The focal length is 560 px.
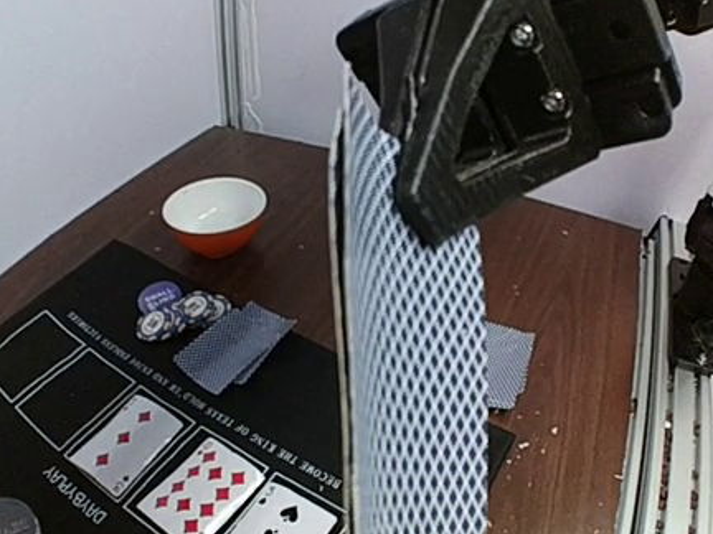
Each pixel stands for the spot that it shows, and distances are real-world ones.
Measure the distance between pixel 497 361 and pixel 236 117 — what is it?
67.1cm

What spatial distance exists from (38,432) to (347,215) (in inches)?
17.56

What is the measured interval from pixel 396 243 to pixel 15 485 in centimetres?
42.6

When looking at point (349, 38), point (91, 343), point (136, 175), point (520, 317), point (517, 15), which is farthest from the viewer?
point (136, 175)

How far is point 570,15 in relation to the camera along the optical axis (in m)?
0.141

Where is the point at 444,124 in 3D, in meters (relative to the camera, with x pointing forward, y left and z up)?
(0.117, -0.019, 0.031)

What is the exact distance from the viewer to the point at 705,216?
0.473 metres

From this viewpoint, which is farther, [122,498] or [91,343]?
[91,343]

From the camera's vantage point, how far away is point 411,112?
12.1cm

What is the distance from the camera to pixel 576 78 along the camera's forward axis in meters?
0.144

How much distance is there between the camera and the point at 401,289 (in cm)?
10.5

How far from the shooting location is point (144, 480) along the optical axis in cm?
38.5

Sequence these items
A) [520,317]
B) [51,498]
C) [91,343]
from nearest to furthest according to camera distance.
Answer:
[51,498], [91,343], [520,317]

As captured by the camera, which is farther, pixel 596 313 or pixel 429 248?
pixel 596 313

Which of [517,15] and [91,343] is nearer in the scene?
[517,15]

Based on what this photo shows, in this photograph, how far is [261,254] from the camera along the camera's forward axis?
625 mm

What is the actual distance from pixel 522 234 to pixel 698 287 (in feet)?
0.767

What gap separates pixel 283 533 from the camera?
357 millimetres

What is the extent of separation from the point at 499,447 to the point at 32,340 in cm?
45.3

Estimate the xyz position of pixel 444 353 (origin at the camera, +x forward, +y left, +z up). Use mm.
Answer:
(109, -18, -17)

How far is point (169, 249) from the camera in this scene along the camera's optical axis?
0.631 meters

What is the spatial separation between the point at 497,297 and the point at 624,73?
0.449m

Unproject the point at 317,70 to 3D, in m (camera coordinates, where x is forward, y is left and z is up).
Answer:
(0.853, 0.065, 0.316)
